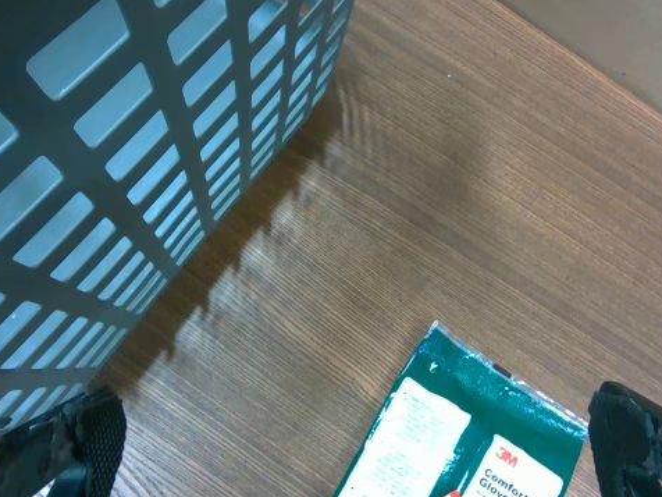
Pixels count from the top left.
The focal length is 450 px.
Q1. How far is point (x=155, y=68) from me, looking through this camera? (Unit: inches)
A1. 5.5 in

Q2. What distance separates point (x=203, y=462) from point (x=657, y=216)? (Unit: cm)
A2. 41.9 cm

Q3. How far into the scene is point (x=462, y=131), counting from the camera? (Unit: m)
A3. 0.396 m

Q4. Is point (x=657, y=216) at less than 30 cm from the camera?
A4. no

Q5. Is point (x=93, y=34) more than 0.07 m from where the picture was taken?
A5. yes

